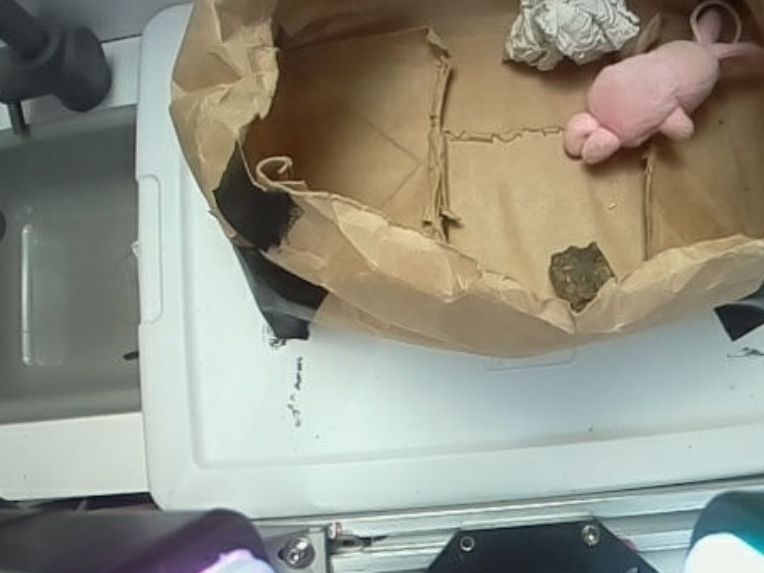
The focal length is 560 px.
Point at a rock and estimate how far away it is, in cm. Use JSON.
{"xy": [582, 272], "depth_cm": 26.6}
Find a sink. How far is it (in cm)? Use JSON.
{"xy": [44, 292], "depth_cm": 37.7}
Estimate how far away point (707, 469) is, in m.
0.282
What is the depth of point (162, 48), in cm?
31.9
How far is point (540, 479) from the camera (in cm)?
28.5
